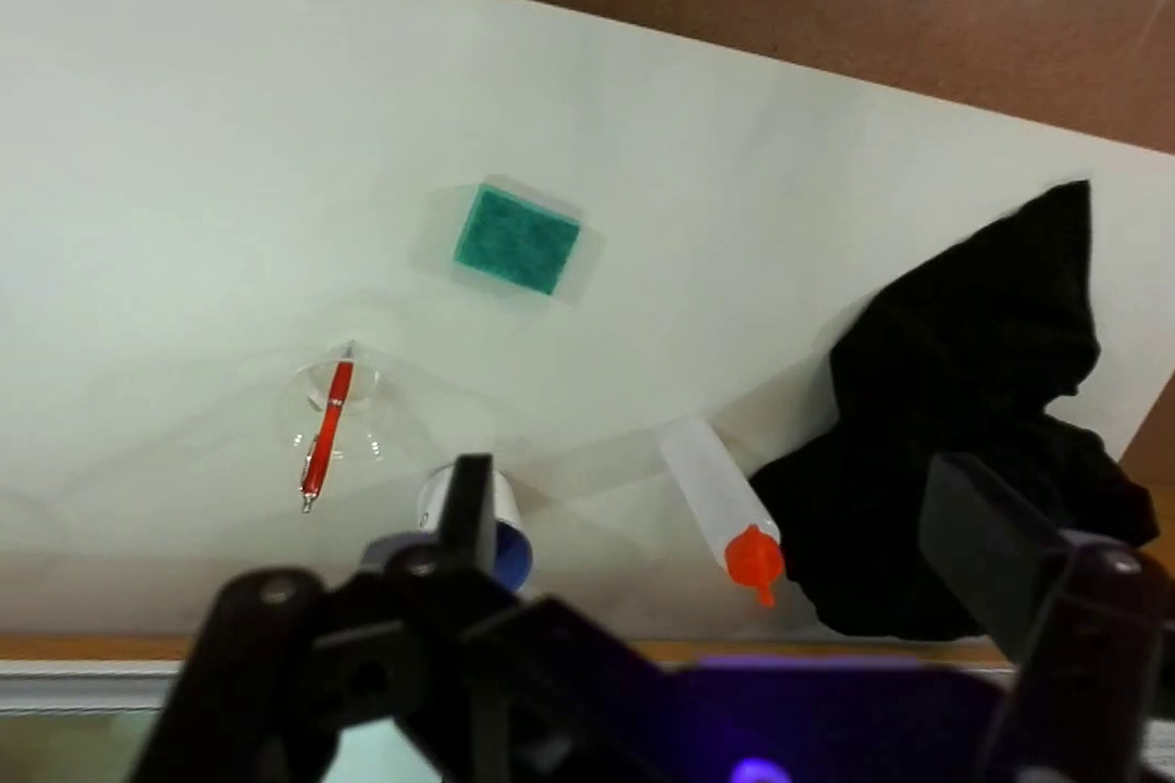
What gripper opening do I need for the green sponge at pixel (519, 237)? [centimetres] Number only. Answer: 8.2
